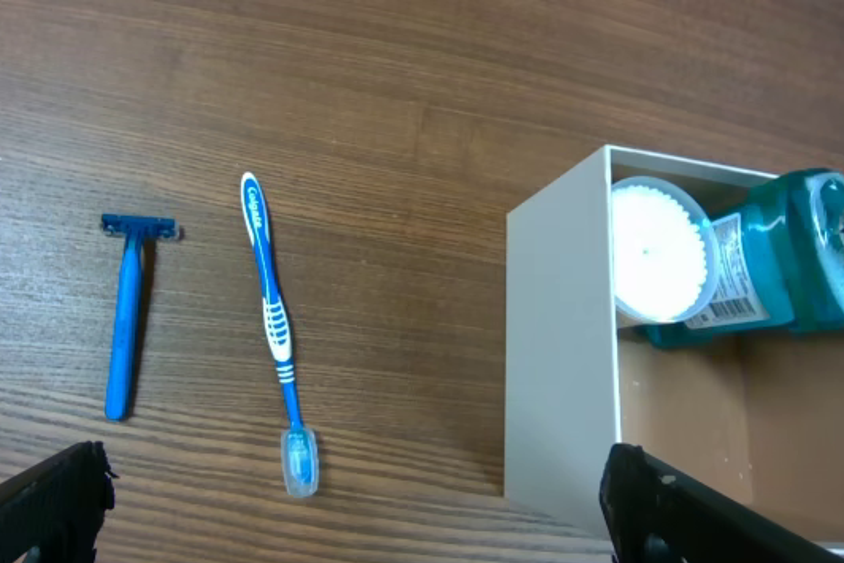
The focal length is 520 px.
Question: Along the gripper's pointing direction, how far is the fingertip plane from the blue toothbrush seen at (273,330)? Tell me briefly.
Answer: That'd be 0.179 m.

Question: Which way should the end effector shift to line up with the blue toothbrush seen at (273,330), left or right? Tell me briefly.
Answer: left

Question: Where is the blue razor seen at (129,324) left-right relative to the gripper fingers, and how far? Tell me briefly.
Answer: Roughly 0.121 m left for the blue razor seen at (129,324).

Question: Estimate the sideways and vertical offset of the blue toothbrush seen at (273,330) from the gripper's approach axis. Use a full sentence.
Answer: It's 0.047 m left and 0.077 m down in the gripper's frame.

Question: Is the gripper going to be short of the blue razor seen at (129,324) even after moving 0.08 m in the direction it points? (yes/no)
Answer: Yes

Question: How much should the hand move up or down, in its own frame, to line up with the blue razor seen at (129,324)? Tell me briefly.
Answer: It's 0.066 m down in the gripper's frame.

